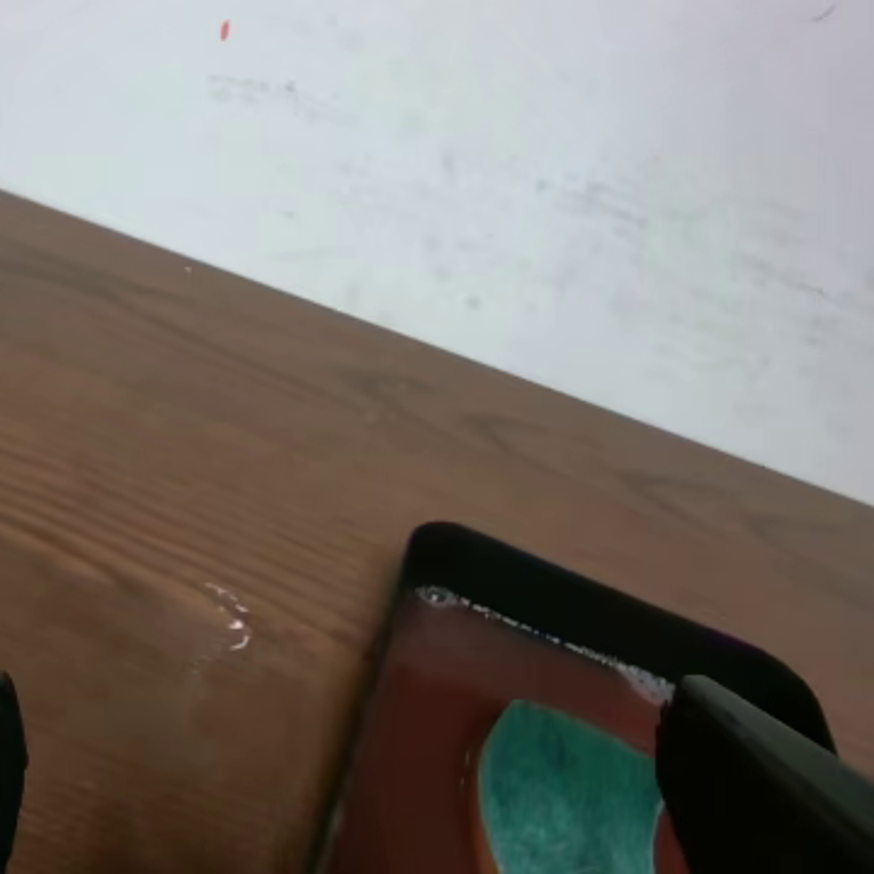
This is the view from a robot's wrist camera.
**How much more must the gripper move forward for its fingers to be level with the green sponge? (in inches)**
4.6 inches

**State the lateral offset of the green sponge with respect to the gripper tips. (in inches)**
Right: 3.0 inches

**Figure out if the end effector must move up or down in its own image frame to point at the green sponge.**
Down

